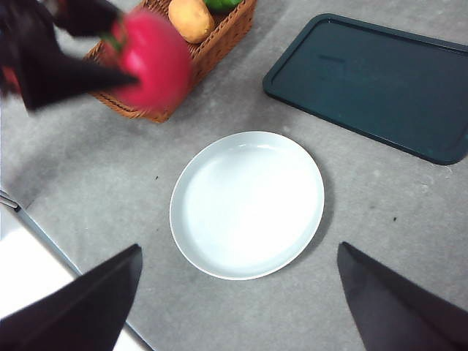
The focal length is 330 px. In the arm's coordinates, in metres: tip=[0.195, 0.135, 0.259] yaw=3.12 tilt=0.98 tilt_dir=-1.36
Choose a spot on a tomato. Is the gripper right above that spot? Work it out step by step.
Tomato: at (151, 59)
Spot straight below the gripper: (318, 335)
Offset right in the picture ~ -0.081 m
Offset up in the picture ~ 0.168 m
Picture right, in the arm's axes = (cos(yaw), sin(yaw)) = (cos(3.12), sin(3.12)) = (-1.000, 0.022)
Picture up, in the arm's axes = (-sin(yaw), cos(yaw)) = (-0.022, -1.000)
Move = offset right * picture right + offset up * picture up = -0.081 * (-1.000, 0.022) + 0.168 * (-0.022, -1.000) = (0.077, -0.170) m
Target = tip + move = (0.195, 0.135) + (0.077, -0.170) = (0.272, -0.035) m
Length of the move = sqrt(0.077**2 + (-0.170)**2) = 0.187 m
Lined up (within 0.02 m)? 0.187 >= 0.02, so no
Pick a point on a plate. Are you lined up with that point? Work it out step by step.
Plate: at (247, 205)
Spot straight below the gripper: (318, 335)
Offset right in the picture ~ -0.065 m
Offset up in the picture ~ 0.140 m
Picture right, in the arm's axes = (cos(yaw), sin(yaw)) = (cos(3.12), sin(3.12)) = (-1.000, 0.022)
Picture up, in the arm's axes = (-sin(yaw), cos(yaw)) = (-0.022, -1.000)
Move = offset right * picture right + offset up * picture up = -0.065 * (-1.000, 0.022) + 0.140 * (-0.022, -1.000) = (0.062, -0.141) m
Target = tip + move = (0.195, 0.135) + (0.062, -0.141) = (0.257, -0.006) m
Length of the move = sqrt(0.062**2 + (-0.141)**2) = 0.154 m
Lined up (within 0.02 m)? 0.154 >= 0.02, so no
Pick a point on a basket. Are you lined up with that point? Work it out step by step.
Basket: at (213, 36)
Spot straight below the gripper: (318, 335)
Offset right in the picture ~ -0.092 m
Offset up in the picture ~ 0.373 m
Picture right, in the arm's axes = (cos(yaw), sin(yaw)) = (cos(3.12), sin(3.12)) = (-1.000, 0.022)
Picture up, in the arm's axes = (-sin(yaw), cos(yaw)) = (-0.022, -1.000)
Move = offset right * picture right + offset up * picture up = -0.092 * (-1.000, 0.022) + 0.373 * (-0.022, -1.000) = (0.084, -0.375) m
Target = tip + move = (0.195, 0.135) + (0.084, -0.375) = (0.279, -0.240) m
Length of the move = sqrt(0.084**2 + (-0.375)**2) = 0.384 m
Lined up (within 0.02 m)? 0.384 >= 0.02, so no
